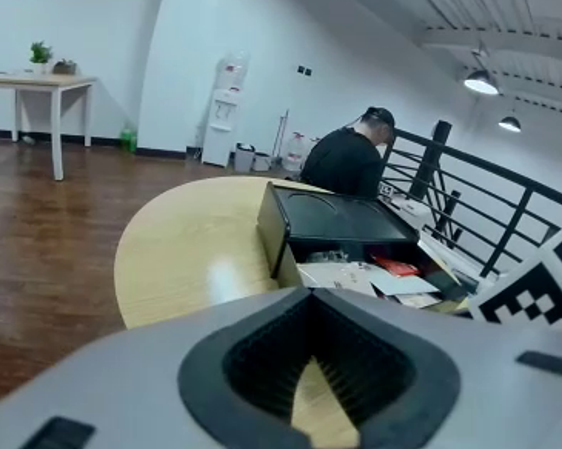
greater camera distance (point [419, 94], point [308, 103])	point [419, 94]
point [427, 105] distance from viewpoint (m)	3.54
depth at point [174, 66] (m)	1.90
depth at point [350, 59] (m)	2.61
